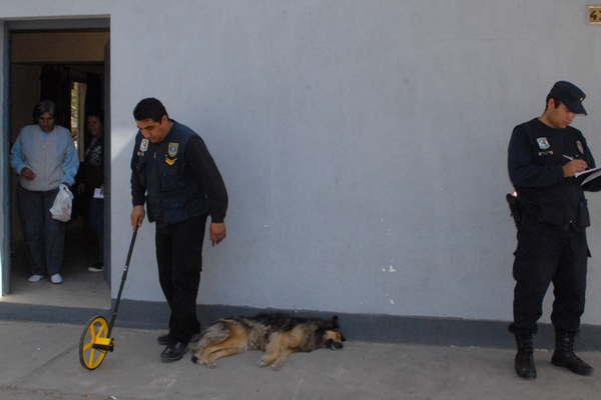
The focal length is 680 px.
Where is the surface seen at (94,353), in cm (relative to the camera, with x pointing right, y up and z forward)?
(-143, -107, 471)

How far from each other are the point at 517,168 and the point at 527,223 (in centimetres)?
38

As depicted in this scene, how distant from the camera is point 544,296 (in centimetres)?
476

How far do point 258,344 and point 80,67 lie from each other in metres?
5.87

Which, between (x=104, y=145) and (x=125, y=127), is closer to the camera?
(x=125, y=127)

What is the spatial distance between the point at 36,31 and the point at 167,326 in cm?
287

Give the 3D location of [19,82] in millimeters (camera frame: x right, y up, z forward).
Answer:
(-3463, 1451, 8352)

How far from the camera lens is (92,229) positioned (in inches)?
287

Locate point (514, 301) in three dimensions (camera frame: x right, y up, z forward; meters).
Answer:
(1.44, -0.69, 4.57)

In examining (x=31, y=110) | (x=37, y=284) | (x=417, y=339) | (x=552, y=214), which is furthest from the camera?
(x=31, y=110)

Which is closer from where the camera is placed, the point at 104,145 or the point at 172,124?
the point at 172,124

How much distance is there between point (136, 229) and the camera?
16.1 ft

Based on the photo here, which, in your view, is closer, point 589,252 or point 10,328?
point 589,252

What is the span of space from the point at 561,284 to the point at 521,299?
29cm

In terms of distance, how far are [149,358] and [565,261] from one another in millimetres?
2998

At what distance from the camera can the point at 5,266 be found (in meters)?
5.96

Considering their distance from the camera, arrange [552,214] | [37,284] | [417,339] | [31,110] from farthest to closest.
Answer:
1. [31,110]
2. [37,284]
3. [417,339]
4. [552,214]

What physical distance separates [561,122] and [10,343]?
4.38 metres

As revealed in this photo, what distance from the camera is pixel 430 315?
17.0ft

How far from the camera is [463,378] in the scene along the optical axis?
15.0 feet

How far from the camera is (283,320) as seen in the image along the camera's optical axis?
16.6 ft

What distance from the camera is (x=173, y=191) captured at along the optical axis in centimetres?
483

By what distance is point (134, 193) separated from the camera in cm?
504
